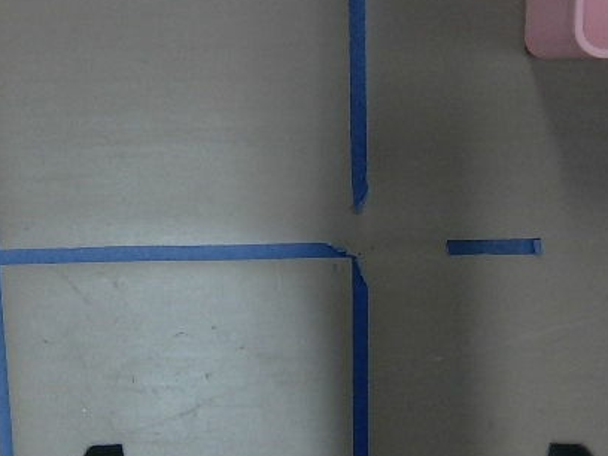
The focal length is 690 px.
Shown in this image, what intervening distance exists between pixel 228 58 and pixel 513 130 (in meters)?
0.184

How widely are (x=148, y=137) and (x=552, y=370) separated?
30.3 cm

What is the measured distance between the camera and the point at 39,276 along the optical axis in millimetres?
449

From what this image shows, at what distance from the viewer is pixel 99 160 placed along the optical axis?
1.435ft

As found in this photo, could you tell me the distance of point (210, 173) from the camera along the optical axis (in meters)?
0.439

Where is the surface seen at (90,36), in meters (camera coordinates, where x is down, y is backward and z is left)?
(-0.120, -0.425, 0.134)

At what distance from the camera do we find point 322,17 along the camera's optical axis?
0.424 meters

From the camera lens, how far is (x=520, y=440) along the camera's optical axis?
18.43 inches

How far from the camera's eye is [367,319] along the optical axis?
45.5 centimetres

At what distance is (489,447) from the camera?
1.538 ft

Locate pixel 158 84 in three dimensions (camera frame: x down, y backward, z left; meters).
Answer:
(-0.091, -0.430, 0.091)

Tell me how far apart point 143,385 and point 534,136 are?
0.300 meters

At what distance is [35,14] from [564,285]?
0.377 m

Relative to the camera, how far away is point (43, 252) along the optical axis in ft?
1.464

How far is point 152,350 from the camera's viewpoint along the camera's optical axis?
457 mm

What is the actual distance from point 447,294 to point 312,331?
0.091 meters

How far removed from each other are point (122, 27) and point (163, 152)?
0.081 meters

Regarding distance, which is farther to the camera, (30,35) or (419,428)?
(419,428)

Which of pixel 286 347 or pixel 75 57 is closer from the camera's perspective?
pixel 75 57

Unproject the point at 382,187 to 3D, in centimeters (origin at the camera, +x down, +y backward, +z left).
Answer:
(-2.6, -44.1, -5.0)
